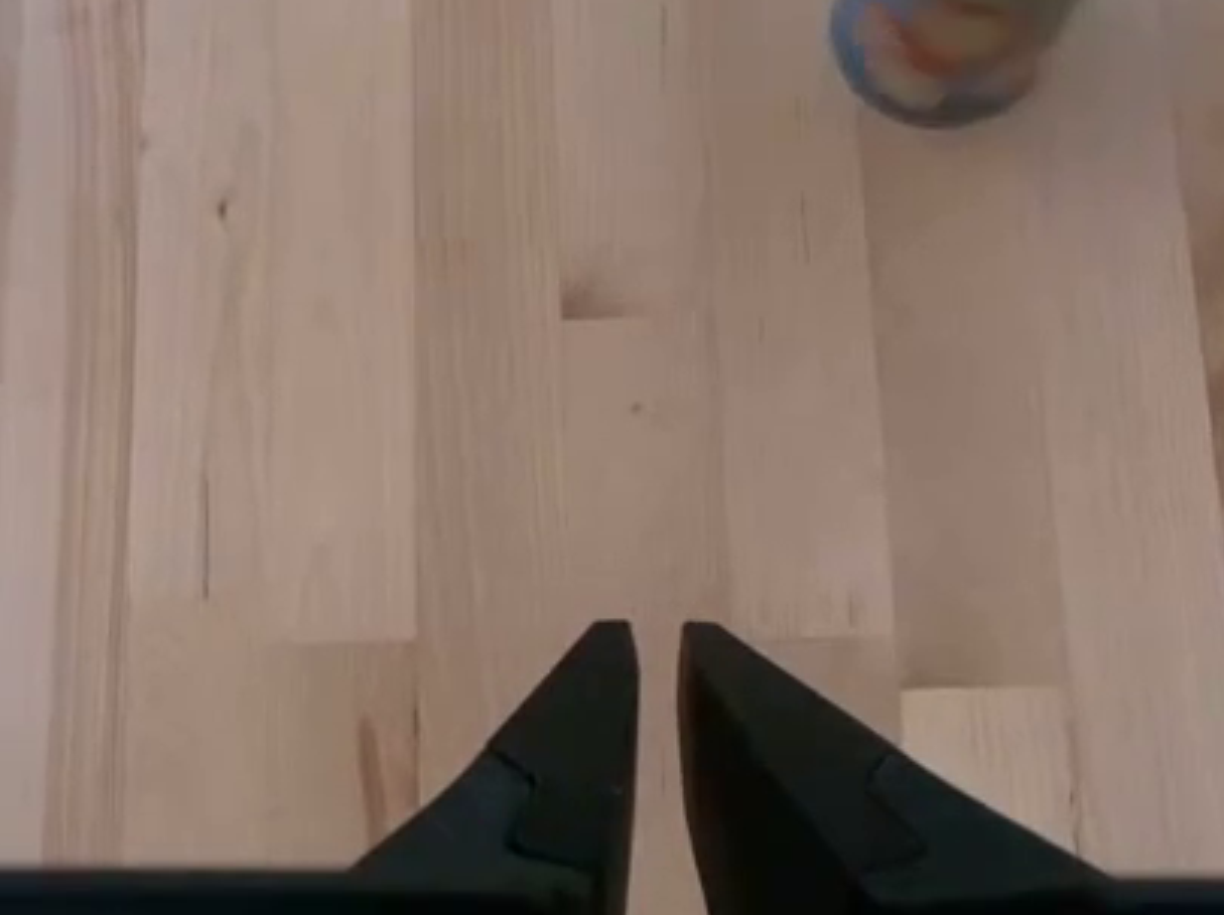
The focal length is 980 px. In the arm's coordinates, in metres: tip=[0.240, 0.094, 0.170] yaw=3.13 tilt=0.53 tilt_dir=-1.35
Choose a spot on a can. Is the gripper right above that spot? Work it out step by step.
Can: pixel (947, 19)
Spot straight below the gripper: (691, 641)
Gap right in the picture ≈ 0.068 m
Gap up in the picture ≈ 0.158 m
Picture right, in the arm's axes = (cos(yaw), sin(yaw)) = (cos(3.13), sin(3.13)) = (-1.000, 0.012)
Picture up, in the arm's axes = (-sin(yaw), cos(yaw)) = (-0.012, -1.000)
Move = gap right × picture right + gap up × picture up = 0.068 × (-1.000, 0.012) + 0.158 × (-0.012, -1.000) = (-0.070, -0.157) m
Target = tip + move = (0.240, 0.094) + (-0.070, -0.157) = (0.170, -0.063) m
Distance to move = √((-0.070)² + (-0.157)²) = 0.172 m
Lined up (within 0.02 m)? 0.172 ≥ 0.02, so no
